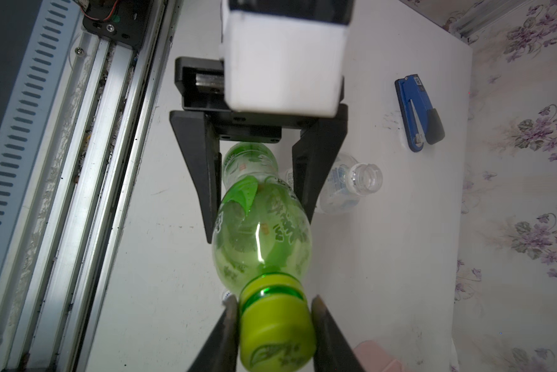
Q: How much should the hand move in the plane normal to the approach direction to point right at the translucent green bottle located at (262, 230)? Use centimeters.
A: 0.5 centimeters to the left, 2.7 centimeters up
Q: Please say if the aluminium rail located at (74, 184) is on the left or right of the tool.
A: Left
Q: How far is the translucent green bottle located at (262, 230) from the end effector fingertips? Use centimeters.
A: 3.3 centimeters
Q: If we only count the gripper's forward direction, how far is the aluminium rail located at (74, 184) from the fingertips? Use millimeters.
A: 198 millimeters
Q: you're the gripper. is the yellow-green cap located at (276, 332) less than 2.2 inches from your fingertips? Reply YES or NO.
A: YES
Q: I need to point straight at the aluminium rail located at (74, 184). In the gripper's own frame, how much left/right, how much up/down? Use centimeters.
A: 27.4 centimeters to the left, 3.7 centimeters down
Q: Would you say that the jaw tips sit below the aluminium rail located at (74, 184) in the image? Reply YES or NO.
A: YES
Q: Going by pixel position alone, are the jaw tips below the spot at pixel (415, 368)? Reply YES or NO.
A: NO
